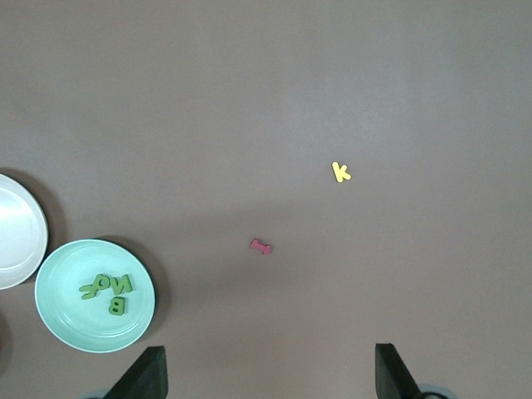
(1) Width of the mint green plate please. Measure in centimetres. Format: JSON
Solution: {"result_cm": 19.8}
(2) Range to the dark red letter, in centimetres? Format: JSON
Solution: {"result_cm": 59.3}
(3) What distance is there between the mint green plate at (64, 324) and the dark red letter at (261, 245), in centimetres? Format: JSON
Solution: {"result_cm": 36.6}
